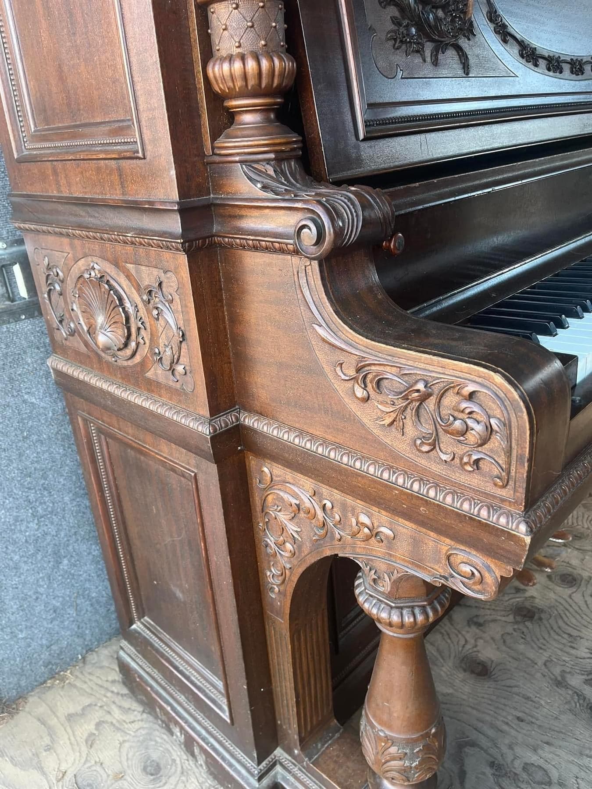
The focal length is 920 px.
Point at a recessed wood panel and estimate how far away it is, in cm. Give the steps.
Pixel: (162, 557)
Endpoints: (117, 431), (223, 716)
Apparent size = sqrt((223 - 117)**2 + (716 - 431)**2) = 304 px
True size ~ 38.6 cm
Depth = focal length * true size / apparent size = 920 * 38.6 / 304 = 116.8 cm
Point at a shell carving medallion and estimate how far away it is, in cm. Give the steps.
Pixel: (106, 313)
Endpoints: (78, 261), (134, 360)
Apparent size = sqrt((134 - 78)**2 + (360 - 261)**2) = 114 px
True size ~ 12.7 cm
Depth = focal length * true size / apparent size = 920 * 12.7 / 114 = 102.5 cm
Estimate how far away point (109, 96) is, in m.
0.91
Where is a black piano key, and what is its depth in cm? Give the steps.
Pixel: (515, 324)
Endpoints: (469, 319), (556, 329)
Apparent size = sqrt((556 - 469)**2 + (329 - 319)**2) = 88 px
True size ~ 9.0 cm
Depth = focal length * true size / apparent size = 920 * 9.0 / 88 = 94.1 cm
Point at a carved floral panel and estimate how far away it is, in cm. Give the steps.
Pixel: (351, 534)
Endpoints: (253, 510), (509, 574)
Apparent size = sqrt((509 - 253)**2 + (574 - 510)**2) = 264 px
True size ~ 26.4 cm
Depth = focal length * true size / apparent size = 920 * 26.4 / 264 = 92.0 cm
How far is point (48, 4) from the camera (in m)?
0.94
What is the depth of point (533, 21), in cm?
113.4
